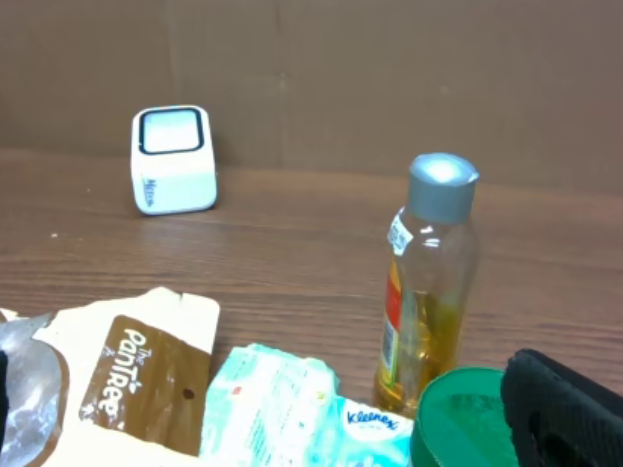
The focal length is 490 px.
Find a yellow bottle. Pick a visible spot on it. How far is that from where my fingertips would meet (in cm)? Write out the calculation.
Where the fingertips would meet: at (268, 372), depth ≈ 9.5 cm
Yellow bottle: at (433, 239), depth ≈ 23.9 cm
Ahead = object depth − fingertip depth = 23.9 − 9.5 = 14.4 cm
Right of the fingertips ≈ 8.0 cm
Down from the fingertips ≈ -1.2 cm
Straight-line distance = √(ahead² + right² + down²) = √(14.4² + 8.0² + (-1.2)²) = 16.5 cm
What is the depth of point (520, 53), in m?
0.523
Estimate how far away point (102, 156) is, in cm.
71.7
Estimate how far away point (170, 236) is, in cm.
50.2
